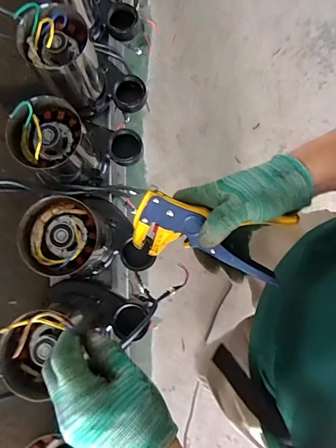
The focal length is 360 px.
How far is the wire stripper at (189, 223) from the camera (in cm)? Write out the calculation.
Opposite edges: (143, 195), (296, 223)
Actual size ≈ 17.0 cm
Size in the image = sqrt((296 - 143)^2 + (223 - 195)^2) = 156 px
Distance = focal length * actual size / size in the image = 360 * 17.0 / 156 = 39.2 cm
